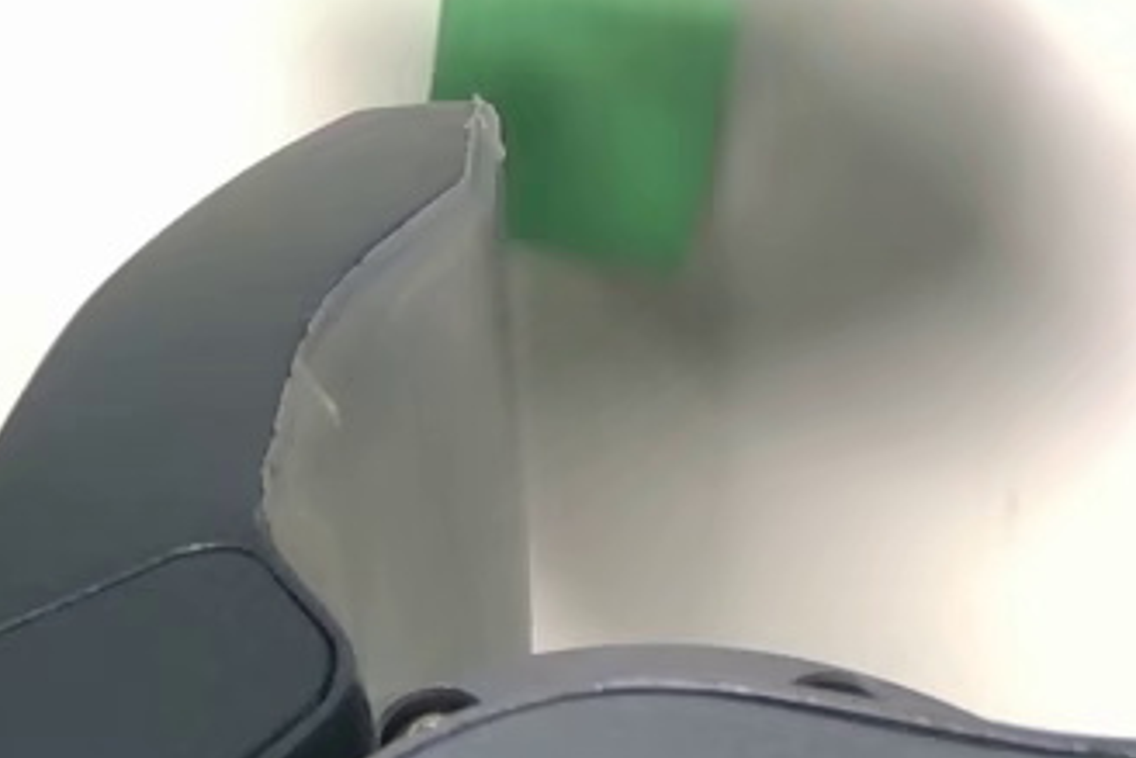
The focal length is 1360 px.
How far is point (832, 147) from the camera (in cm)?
22.8
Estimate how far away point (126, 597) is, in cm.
7.3
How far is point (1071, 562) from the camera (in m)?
0.256
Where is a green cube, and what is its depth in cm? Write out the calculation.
Position in the image: (587, 32)
Edges: (435, 72), (723, 113)
Size in the image = sqrt((723 - 435)^2 + (113 - 72)^2) = 291 px
Real size: about 4.1 cm
Distance = focal length * real size / size in the image = 1360 * 4.1 / 291 = 19.2 cm
